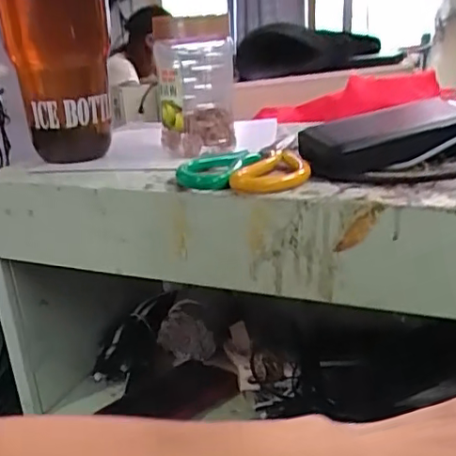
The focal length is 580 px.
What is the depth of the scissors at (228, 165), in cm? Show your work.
Edge pixels: (176, 182), (307, 163)
Real size across the view ≈ 11.1 cm
Size in pixels = √((307 − 176)² + (182 − 163)²) = 132 px
Depth = focal length × real size / size in pixels = 580 × 11.1 / 132 = 48.8 cm
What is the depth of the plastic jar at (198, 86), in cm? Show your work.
Edge pixels: (190, 16), (195, 157)
Real size across the view ≈ 13.6 cm
Size in pixels = √((195 − 190)² + (157 − 16)²) = 141 px
Depth = focal length × real size / size in pixels = 580 × 13.6 / 141 = 55.9 cm
